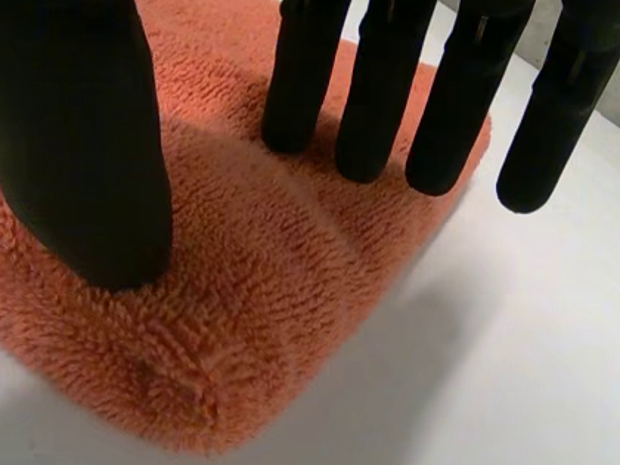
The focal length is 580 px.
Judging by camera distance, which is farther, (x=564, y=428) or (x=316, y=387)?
(x=564, y=428)

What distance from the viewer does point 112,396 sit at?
0.109m

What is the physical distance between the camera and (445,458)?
0.457 ft

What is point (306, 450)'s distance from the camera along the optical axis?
0.124 metres

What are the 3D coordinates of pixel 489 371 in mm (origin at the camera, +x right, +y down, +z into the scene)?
(54, 42, 172)

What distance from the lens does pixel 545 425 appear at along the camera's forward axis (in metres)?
0.165

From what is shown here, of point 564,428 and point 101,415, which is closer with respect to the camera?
point 101,415

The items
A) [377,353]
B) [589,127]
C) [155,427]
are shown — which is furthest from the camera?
[589,127]

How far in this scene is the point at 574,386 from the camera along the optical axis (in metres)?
0.186

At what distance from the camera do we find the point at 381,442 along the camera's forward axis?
0.135 m

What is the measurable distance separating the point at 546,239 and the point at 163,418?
0.206m

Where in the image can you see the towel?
(245, 298)

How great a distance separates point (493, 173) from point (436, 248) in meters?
0.100

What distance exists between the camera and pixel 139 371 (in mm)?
110

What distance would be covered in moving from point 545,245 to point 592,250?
37 millimetres

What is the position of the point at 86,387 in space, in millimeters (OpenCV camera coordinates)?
(-42, 29, 109)

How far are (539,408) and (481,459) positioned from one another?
1.41 inches

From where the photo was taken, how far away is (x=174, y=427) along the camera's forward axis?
10.9 cm
